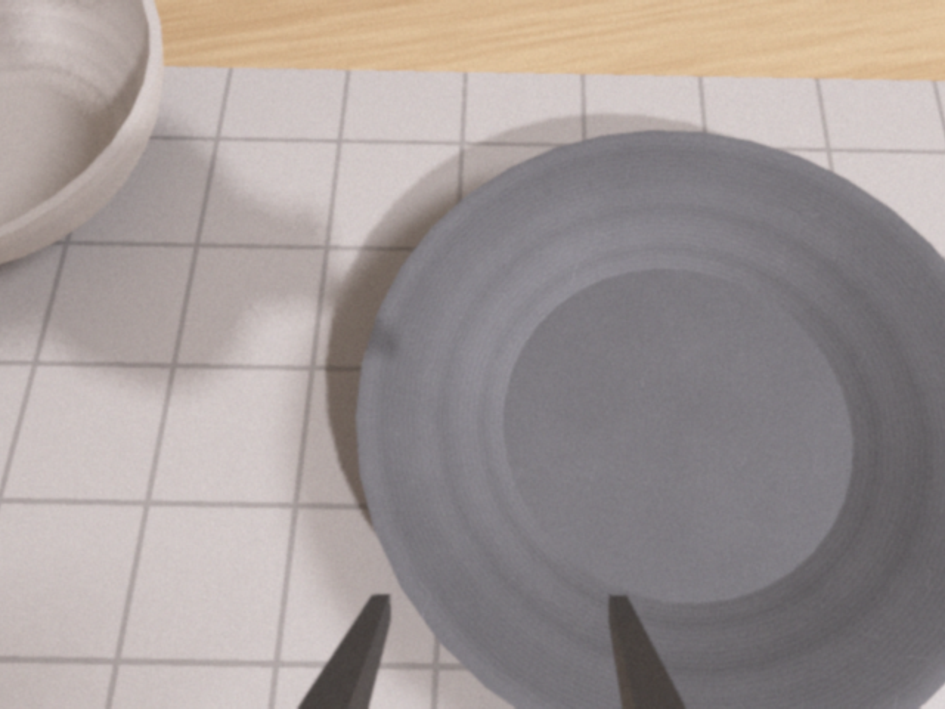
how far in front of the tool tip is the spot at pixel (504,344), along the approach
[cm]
Approx. 11.3 cm.
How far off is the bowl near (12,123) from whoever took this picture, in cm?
Approx. 25.9 cm.
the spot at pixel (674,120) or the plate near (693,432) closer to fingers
The plate near (693,432).
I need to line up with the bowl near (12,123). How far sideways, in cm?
15.8 cm to the left.
